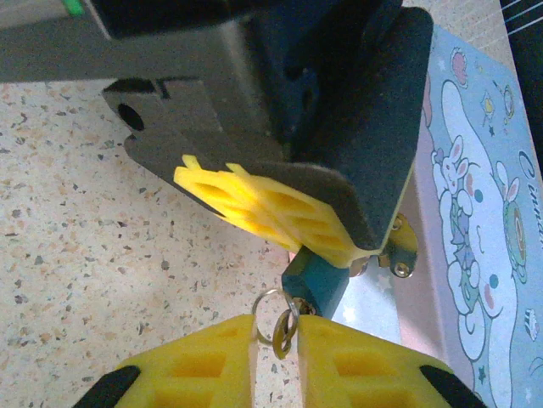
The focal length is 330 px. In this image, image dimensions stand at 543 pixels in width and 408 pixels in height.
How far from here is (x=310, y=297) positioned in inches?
3.75

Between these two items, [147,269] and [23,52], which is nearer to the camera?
[23,52]

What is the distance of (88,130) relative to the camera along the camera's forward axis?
122 millimetres

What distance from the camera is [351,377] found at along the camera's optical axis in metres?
0.060

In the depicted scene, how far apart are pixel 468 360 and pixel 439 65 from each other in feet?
0.368

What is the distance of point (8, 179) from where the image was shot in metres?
0.106

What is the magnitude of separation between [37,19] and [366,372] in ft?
0.284

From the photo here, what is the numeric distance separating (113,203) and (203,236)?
3.8cm

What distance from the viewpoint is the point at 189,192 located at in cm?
8.1

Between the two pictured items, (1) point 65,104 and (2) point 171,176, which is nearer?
(2) point 171,176

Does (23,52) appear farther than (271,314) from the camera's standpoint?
No

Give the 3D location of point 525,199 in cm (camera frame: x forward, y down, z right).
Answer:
(16.9, -0.4, 13.0)

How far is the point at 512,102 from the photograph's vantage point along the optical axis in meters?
0.180

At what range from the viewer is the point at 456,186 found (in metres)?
0.127

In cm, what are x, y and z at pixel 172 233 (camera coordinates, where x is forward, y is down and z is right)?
(13.5, 1.1, -4.1)

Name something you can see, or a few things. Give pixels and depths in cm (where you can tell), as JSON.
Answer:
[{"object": "pastel cartoon tin", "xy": [474, 213], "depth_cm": 13.3}, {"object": "small silvery key", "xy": [285, 331]}, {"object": "dark blue padlock", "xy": [319, 282], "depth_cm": 9.8}]

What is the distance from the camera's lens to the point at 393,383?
59mm
